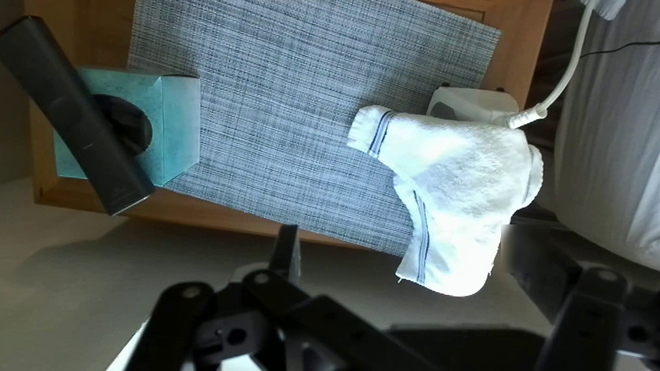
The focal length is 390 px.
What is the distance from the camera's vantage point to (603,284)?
111 mm

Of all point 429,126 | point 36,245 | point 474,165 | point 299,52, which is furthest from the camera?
point 36,245

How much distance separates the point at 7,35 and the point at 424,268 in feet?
1.606

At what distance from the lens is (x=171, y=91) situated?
0.419 metres

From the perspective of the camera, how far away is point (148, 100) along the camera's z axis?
0.394m

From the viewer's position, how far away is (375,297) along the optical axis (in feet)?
1.932

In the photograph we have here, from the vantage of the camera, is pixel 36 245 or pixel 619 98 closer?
pixel 36 245

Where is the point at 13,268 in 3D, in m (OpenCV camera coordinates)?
(-0.433, 0.114, 0.540)

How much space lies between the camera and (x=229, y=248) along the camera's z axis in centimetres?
64.1

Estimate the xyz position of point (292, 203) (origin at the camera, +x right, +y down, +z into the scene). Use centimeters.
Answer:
(-5.4, 2.6, 55.7)

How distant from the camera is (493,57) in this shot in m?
0.509

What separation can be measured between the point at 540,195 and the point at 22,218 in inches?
40.72

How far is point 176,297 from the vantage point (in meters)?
0.104

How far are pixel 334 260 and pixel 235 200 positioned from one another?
18.8cm

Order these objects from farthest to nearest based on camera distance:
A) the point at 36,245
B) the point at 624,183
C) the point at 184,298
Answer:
the point at 624,183 → the point at 36,245 → the point at 184,298

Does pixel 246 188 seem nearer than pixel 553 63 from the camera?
Yes

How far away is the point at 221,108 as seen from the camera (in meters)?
0.526

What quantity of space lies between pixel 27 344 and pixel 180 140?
28.0cm

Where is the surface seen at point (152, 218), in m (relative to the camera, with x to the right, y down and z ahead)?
(-0.254, 0.047, 0.566)

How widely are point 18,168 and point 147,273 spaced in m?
0.480

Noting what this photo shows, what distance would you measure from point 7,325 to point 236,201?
295mm

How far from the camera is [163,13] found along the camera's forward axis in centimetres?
49.7

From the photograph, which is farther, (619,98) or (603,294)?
(619,98)
